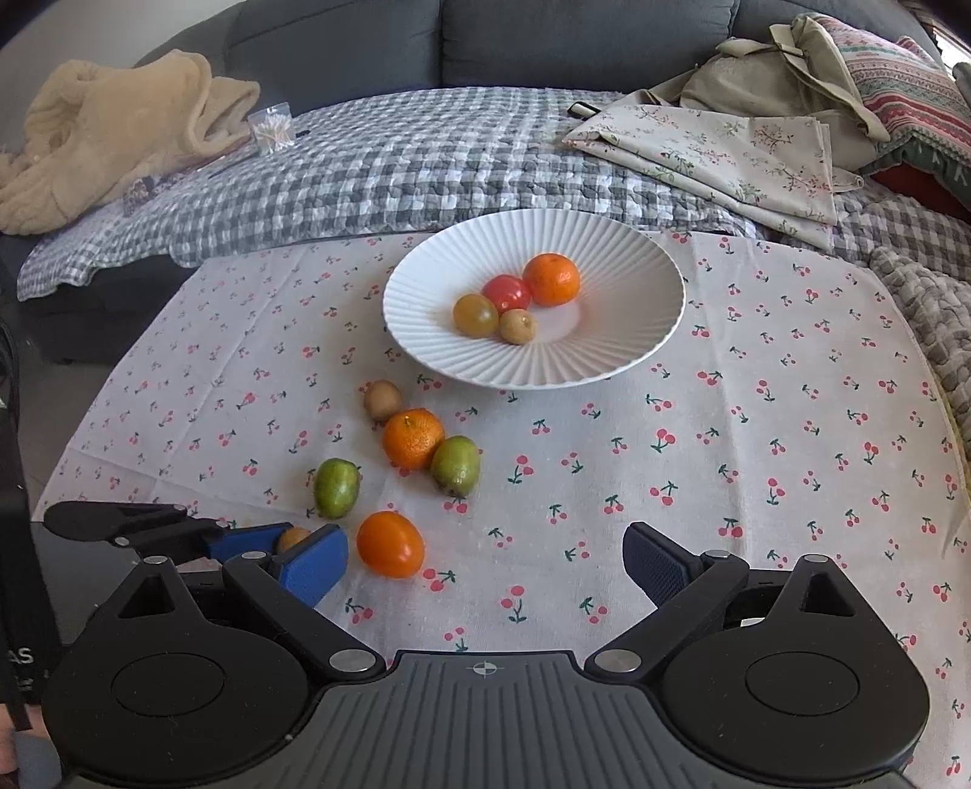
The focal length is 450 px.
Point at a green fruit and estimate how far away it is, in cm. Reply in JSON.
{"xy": [456, 464], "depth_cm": 24.7}
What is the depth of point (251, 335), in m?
0.383
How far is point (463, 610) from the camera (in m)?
0.215
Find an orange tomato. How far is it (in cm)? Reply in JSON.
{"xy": [389, 541], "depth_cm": 22.0}
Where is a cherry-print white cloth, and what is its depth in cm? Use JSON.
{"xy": [787, 425], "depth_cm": 25.3}
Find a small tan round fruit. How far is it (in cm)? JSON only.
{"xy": [517, 324], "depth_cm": 30.1}
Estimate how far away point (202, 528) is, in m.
0.192
